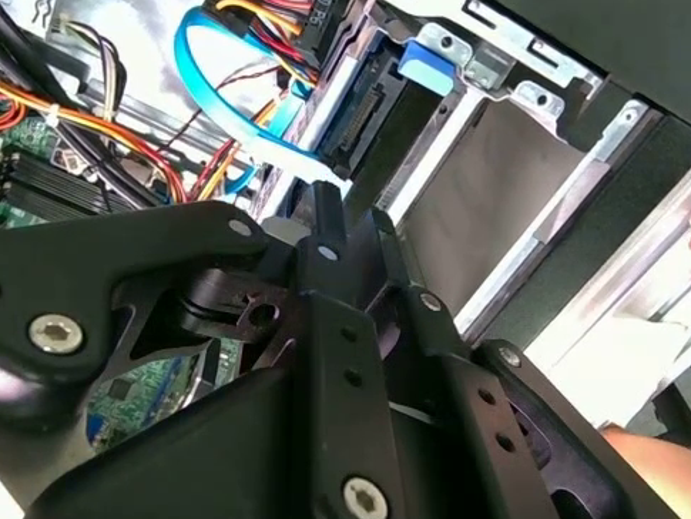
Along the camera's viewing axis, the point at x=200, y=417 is 0.073 m out.
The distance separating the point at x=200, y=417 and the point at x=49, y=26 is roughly 0.242 m.
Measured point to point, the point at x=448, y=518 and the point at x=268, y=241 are 0.062 m apart.
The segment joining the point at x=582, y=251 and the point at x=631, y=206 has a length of 0.020 m.
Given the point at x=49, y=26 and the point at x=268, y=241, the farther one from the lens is the point at x=49, y=26.
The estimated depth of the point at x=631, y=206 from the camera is 0.181 m.
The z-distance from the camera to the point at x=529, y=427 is 0.113 m.
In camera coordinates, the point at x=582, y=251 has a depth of 0.188 m.
